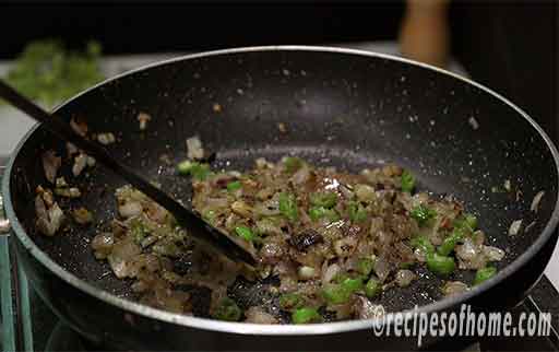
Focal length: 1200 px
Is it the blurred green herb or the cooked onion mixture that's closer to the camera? Between the blurred green herb and the cooked onion mixture, the one that comes first in depth is the cooked onion mixture.
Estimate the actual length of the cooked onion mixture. The physical length of the cooked onion mixture comes to roughly 7.8 inches.
